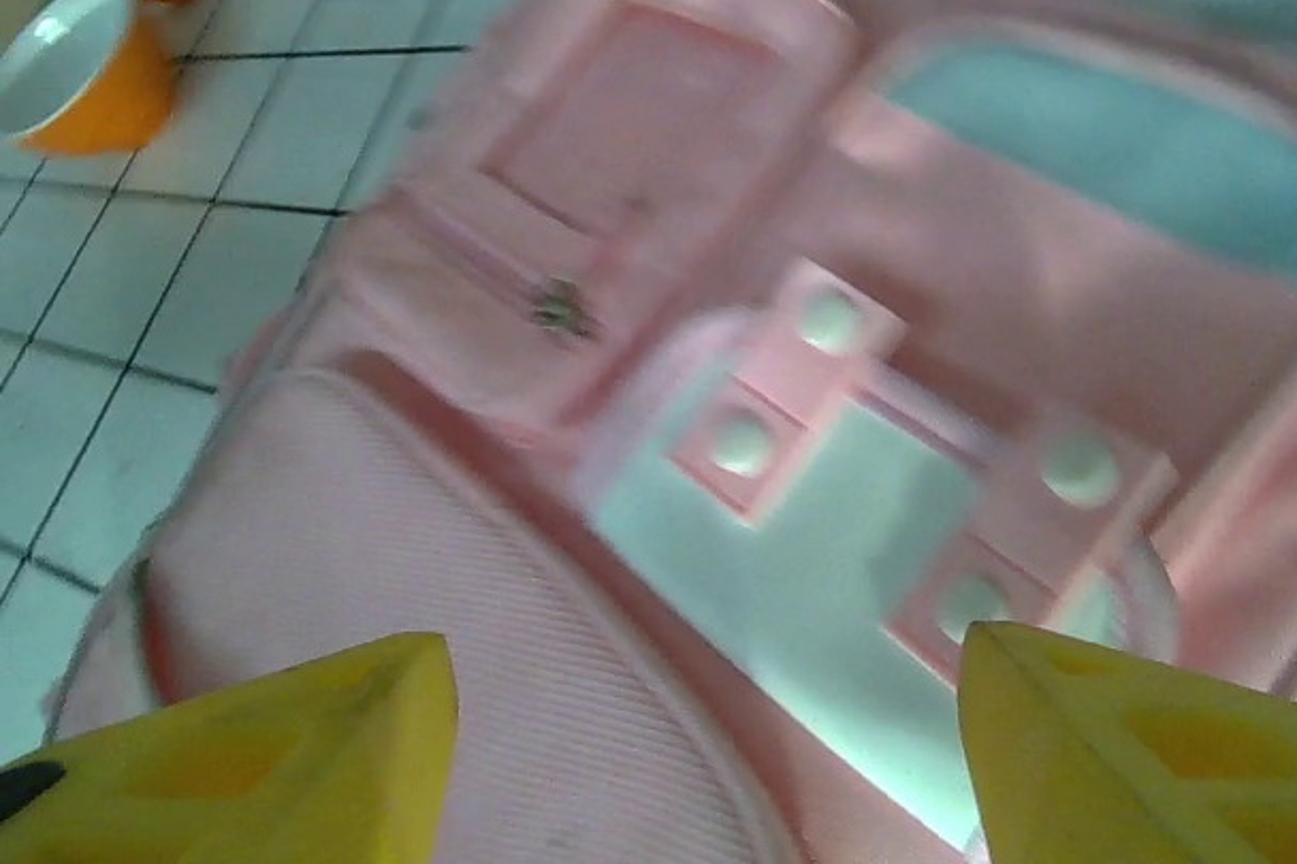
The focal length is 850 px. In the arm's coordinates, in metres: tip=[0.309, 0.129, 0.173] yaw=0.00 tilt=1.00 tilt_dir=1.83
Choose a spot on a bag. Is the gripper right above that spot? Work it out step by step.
Bag: pixel (837, 293)
Spot straight below the gripper: (852, 723)
Offset right in the picture ≈ 0.008 m
Offset up in the picture ≈ 0.087 m
Picture right, in the arm's axes = (cos(yaw), sin(yaw)) = (cos(0.00), sin(0.00)) = (1.000, 0.000)
Picture up, in the arm's axes = (-sin(yaw), cos(yaw)) = (0.000, 1.000)
Move = offset right × picture right + offset up × picture up = 0.008 × (1.000, 0.000) + 0.087 × (0.000, 1.000) = (0.008, 0.087) m
New position = tip + move = (0.309, 0.129) + (0.008, 0.087) = (0.317, 0.216) m
Distance to move = √(0.008² + 0.087²) = 0.087 m
Lined up (within 0.02 m)? 0.087 ≥ 0.02, so no
